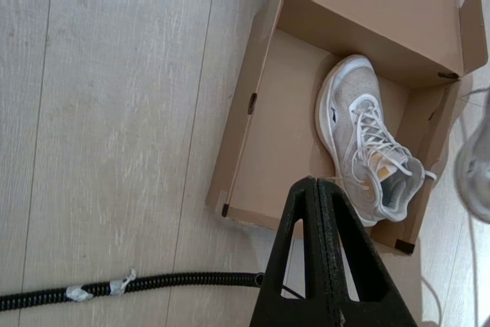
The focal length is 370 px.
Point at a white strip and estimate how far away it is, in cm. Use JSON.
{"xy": [119, 284], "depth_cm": 54.1}
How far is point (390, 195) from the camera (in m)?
0.60
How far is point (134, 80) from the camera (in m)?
0.53
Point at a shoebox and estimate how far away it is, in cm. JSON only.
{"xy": [419, 38], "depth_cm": 56.5}
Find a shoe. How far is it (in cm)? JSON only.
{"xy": [379, 171], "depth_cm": 56.0}
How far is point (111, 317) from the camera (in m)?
0.56
